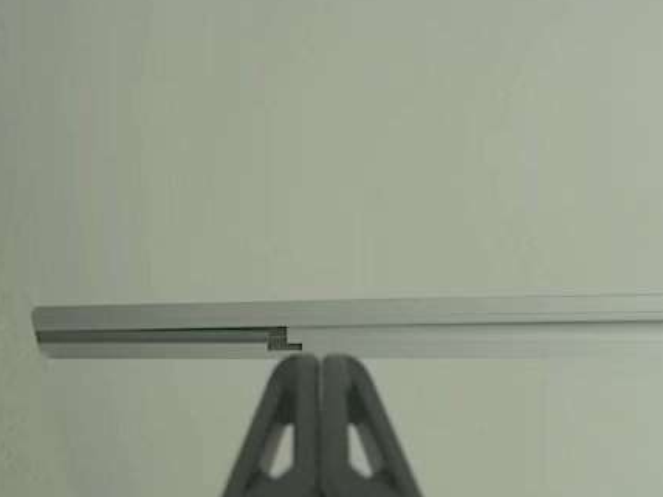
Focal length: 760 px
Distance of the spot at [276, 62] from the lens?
approx. 26.7 inches
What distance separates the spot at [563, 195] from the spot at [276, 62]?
approx. 11.3 inches
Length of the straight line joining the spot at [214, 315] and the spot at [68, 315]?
approx. 5.7 inches
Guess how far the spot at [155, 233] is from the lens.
approx. 28.9 inches
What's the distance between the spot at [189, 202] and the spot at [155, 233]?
approx. 1.8 inches
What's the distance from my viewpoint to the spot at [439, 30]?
approx. 26.2 inches
